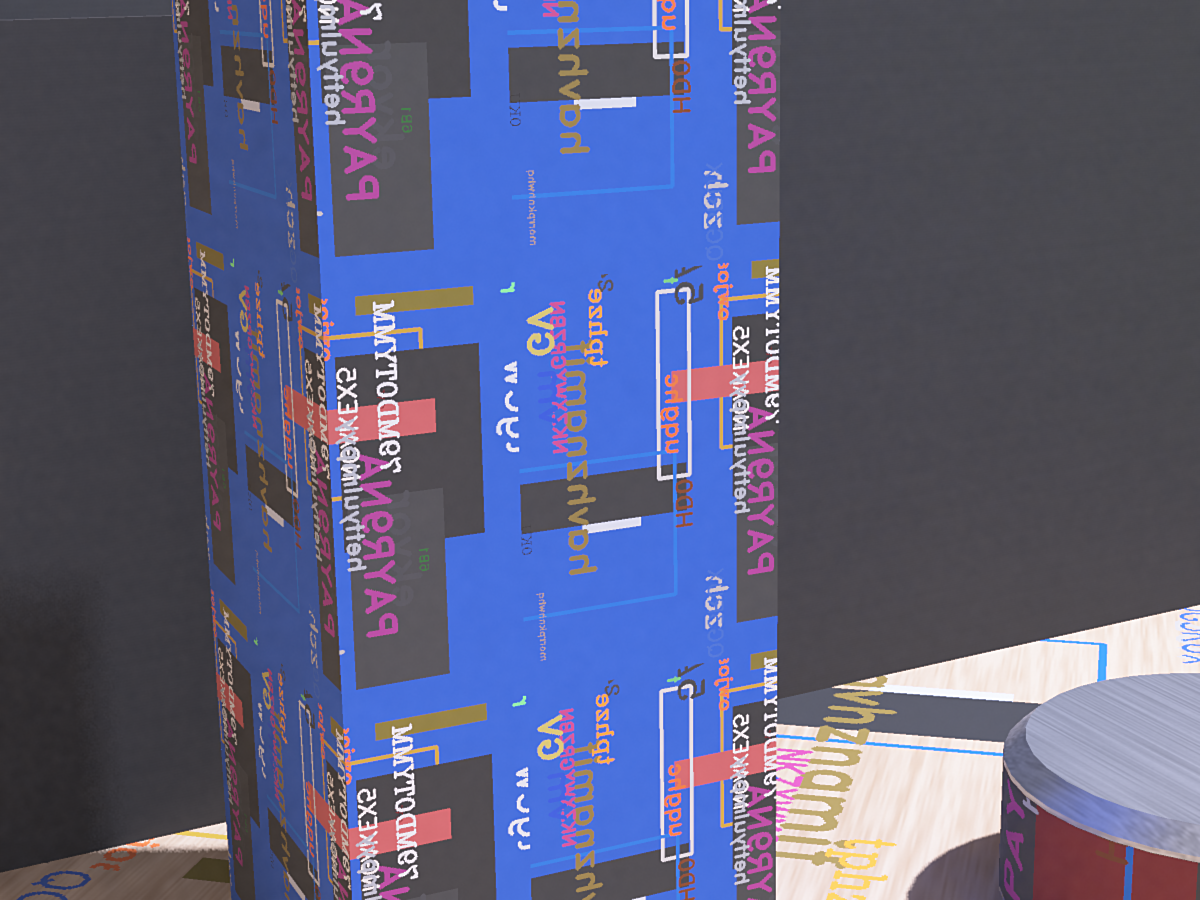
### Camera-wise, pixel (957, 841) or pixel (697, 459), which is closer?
The closer one is pixel (697, 459).

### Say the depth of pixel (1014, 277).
Close to 498 millimeters.

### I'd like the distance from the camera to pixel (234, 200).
Depth: 314 millimeters.

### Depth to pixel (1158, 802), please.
That's 341 millimeters.

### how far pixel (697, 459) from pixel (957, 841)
Somewhere around 139 millimeters.

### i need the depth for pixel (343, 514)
I'd estimate 286 millimeters.

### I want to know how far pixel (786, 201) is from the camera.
Pixel (786, 201) sits about 460 millimeters away.

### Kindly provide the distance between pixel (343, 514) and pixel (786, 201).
I get 203 millimeters.

